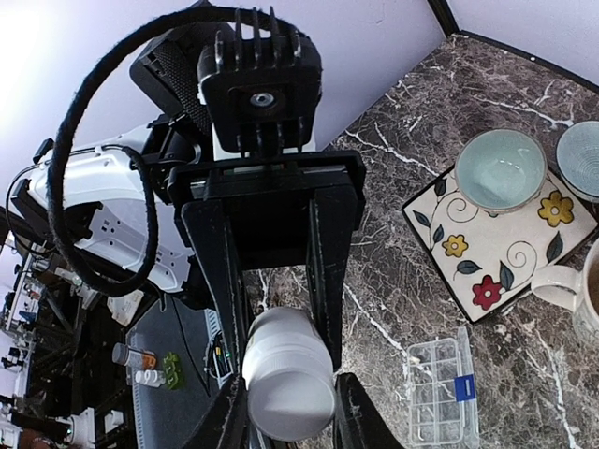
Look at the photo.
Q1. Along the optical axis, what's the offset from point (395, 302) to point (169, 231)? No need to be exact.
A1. approximately 307 mm

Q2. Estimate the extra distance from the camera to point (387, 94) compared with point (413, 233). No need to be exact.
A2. approximately 188 mm

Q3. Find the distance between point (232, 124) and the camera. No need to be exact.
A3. approximately 103 mm

